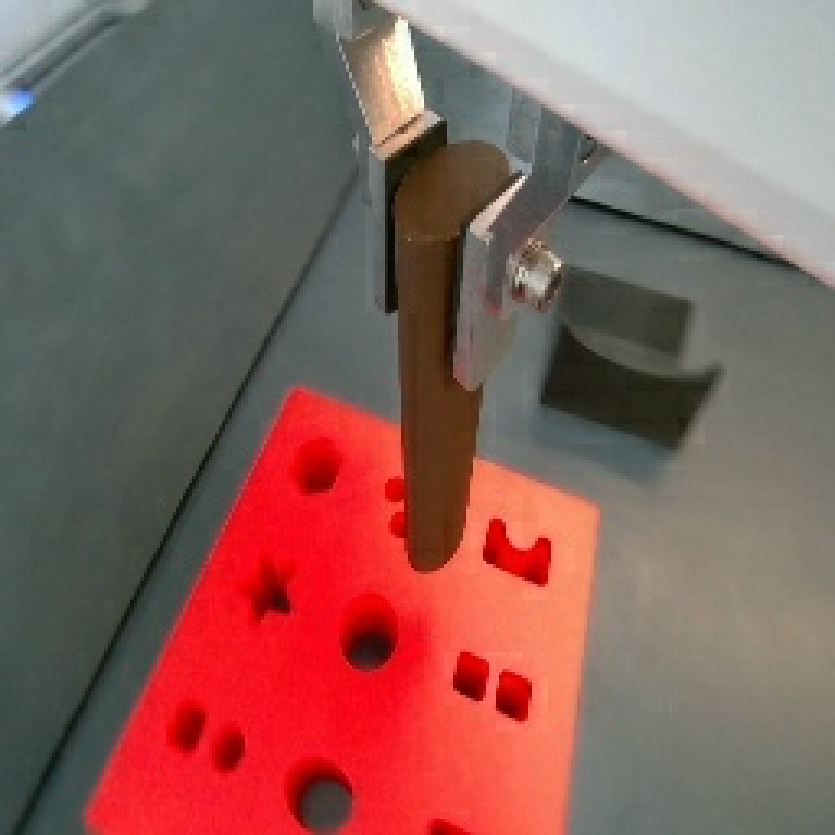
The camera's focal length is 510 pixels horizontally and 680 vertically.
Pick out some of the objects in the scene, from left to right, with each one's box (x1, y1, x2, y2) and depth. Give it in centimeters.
1. dark gray block: [0, 0, 352, 832], 40.9 cm
2. red board with holes: [88, 391, 597, 835], 29.6 cm
3. dark gray block: [541, 271, 721, 447], 47.6 cm

